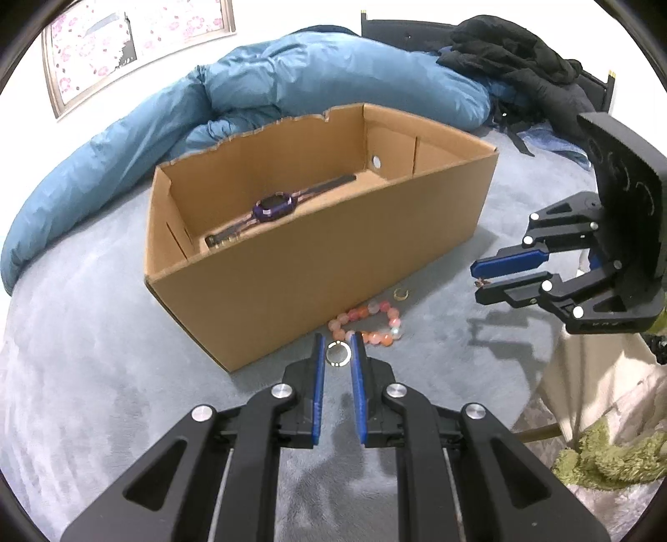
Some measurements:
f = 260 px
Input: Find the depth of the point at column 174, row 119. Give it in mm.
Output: Around 427mm.
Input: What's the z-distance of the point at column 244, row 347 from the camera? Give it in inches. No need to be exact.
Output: It's roughly 7in from the lens.
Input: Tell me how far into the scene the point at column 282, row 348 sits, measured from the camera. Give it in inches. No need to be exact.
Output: 8in.
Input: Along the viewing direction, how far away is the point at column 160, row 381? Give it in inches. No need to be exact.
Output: The depth is 7in.
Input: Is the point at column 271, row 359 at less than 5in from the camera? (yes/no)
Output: No.
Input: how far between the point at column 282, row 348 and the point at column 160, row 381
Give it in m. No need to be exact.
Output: 0.12m
